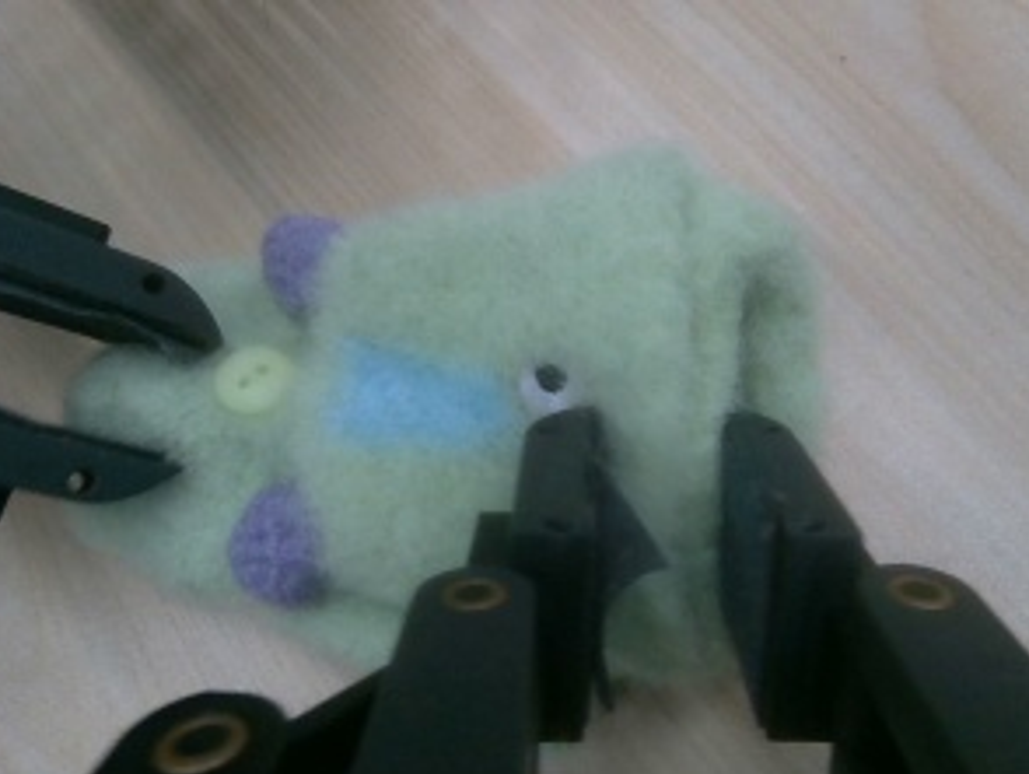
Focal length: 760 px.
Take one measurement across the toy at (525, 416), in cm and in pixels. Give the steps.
True size ~ 11.9 cm
Edge pixels: (68, 416), (820, 416)
Size in the image = 820 - 68 = 752 px
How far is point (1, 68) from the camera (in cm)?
16.3
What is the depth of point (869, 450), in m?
0.116
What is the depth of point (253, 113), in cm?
15.0
